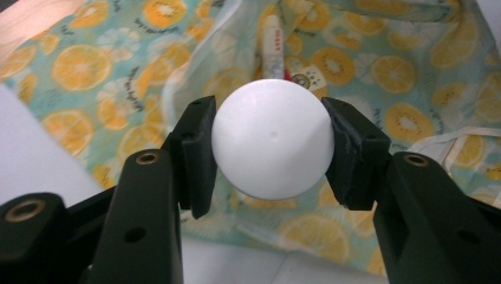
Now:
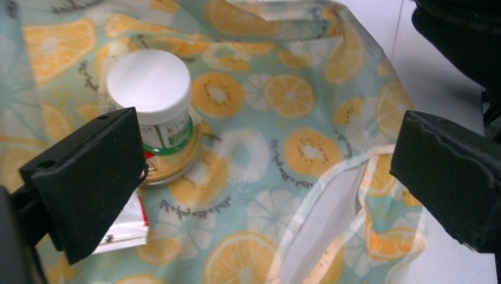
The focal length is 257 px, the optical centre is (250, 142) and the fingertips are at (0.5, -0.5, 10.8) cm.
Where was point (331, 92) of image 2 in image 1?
[434, 76]
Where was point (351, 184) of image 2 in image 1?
[439, 154]
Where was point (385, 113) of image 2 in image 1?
[484, 99]
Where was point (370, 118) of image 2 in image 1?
[468, 102]
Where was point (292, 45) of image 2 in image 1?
[402, 27]
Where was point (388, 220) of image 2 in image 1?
[469, 188]
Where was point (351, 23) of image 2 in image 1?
[473, 14]
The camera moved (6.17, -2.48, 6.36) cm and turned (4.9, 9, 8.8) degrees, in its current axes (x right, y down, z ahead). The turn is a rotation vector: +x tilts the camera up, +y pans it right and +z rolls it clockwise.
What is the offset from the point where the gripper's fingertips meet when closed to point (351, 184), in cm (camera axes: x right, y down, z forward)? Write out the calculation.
Match in image 1: (439, 154)
Lens distortion: small
Corrected for the turn = (439, 154) rotated by (-4.9, -9, -8.8) degrees = (385, 150)
Shift in x = 385 - 351 = 34 px
Pixels from centre = 385 - 250 = 135 px
Depth = (focal length * move right - pixels from centre * move ahead) / shift = (257 * 6.17 - 135 * 6.36) / 34 = (1585.69 - 858.6) / 34 = 727.09 / 34 = 21.4 cm
Right of the camera = (x - centre x) * depth / focal length = (351 - 250) * 21.4 / 257 = 8.4 cm
Down from the camera = (y - centre y) * depth / focal length = (184 - 142) * 21.4 / 257 = 3.5 cm
Offset = (right, down, depth) - fingertips = (8.4, 3.5, 21.4) - (0.5, -0.5, 10.8) = (7.9, 4.0, 10.6) cm
Would the fingertips close on that exact spot? no
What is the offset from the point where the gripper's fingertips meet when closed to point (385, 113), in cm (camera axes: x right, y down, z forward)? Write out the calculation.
Match in image 1: (484, 99)
Lens distortion: small, but the point shifts too little to triangulate reliably
Estimated depth ~ 20.9 cm
Right of the camera = (x - centre x) * depth / focal length = (385 - 250) * 20.9 / 257 = 11.0 cm
Down from the camera = (y - centre y) * depth / focal length = (113 - 142) * 20.9 / 257 = -2.4 cm
Offset = (right, down, depth) - fingertips = (11.0, -2.4, 20.9) - (0.5, -0.5, 10.8) = (10.5, -1.9, 10.1) cm
Would the fingertips close on that exact spot? no
